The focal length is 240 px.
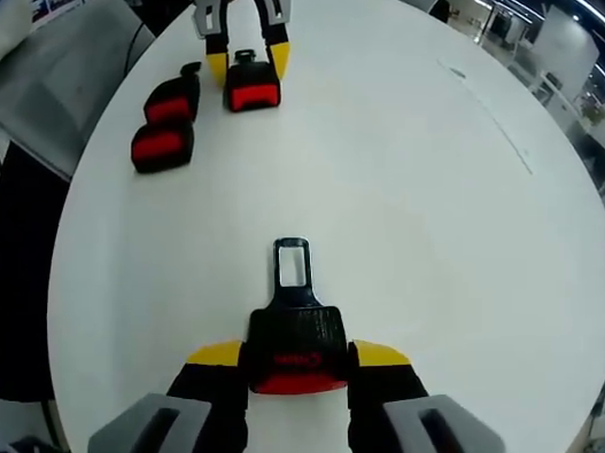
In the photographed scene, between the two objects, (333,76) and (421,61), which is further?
(421,61)

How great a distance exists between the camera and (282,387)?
0.096 metres

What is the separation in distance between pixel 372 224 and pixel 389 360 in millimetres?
104

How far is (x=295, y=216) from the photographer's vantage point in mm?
167

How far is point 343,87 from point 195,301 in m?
0.276

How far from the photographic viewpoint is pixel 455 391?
11.6 cm

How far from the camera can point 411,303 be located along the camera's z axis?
0.477 ft

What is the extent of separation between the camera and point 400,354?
0.283 ft

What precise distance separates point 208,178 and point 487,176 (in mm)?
296

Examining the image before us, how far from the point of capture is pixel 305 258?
0.483 ft

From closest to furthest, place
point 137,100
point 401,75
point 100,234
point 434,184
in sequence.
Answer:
point 100,234
point 434,184
point 137,100
point 401,75

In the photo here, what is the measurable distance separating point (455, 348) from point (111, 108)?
1.492 ft

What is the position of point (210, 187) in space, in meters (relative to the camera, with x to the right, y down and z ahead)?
(-0.069, -0.030, 0.173)

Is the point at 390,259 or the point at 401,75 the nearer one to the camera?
the point at 390,259

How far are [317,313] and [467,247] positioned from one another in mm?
146

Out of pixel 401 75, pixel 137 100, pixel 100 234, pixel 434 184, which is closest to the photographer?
pixel 100 234

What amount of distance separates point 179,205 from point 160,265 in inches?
1.87

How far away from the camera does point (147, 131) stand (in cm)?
15.8

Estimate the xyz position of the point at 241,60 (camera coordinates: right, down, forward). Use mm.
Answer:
(-76, -224, 262)

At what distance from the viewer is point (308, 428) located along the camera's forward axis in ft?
0.338

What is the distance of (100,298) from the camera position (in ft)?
0.400

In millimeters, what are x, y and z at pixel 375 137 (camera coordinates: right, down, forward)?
(72, -87, 219)
